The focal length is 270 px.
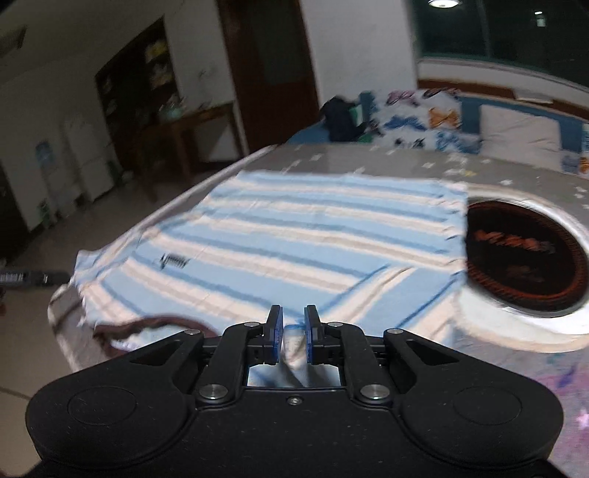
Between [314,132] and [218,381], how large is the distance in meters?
1.649

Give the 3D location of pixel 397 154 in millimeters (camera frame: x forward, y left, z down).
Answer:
(622, -245, -232)

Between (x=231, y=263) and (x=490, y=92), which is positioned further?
(x=490, y=92)

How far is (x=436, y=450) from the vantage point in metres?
0.035

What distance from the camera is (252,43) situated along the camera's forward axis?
2.485 metres

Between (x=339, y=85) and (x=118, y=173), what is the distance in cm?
423.4

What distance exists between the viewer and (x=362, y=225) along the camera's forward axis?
364mm

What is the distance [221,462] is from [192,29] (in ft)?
12.501

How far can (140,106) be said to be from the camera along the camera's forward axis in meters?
3.420

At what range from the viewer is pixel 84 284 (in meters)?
0.361

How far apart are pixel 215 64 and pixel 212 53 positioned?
0.149m

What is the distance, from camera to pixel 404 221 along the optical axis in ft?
1.161

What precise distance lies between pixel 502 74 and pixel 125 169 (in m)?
5.624

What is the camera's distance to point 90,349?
24.8 centimetres

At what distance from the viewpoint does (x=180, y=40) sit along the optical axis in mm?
2547

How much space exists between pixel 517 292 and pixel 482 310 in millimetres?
58

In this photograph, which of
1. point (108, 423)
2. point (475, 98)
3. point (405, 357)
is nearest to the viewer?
point (108, 423)

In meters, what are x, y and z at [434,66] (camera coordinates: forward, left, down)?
(1.913, -1.269, -1.698)

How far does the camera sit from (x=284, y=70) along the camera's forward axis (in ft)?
8.183

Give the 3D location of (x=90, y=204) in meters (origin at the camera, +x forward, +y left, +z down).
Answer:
(3.823, 3.696, -0.774)

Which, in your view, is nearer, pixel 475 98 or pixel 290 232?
pixel 290 232

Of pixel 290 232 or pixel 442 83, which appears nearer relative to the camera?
pixel 290 232

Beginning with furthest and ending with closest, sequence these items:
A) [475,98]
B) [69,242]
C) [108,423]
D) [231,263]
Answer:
[69,242], [475,98], [231,263], [108,423]
